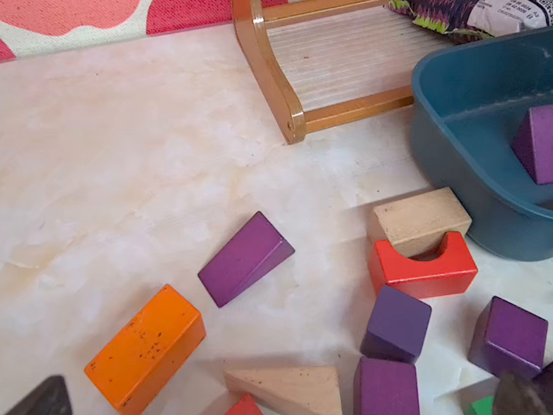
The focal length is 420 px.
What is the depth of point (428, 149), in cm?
31.2
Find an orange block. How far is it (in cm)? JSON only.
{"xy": [136, 364], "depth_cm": 22.0}
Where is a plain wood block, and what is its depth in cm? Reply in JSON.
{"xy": [298, 390], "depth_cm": 21.1}
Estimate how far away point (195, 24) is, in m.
0.53
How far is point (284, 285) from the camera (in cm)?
28.1
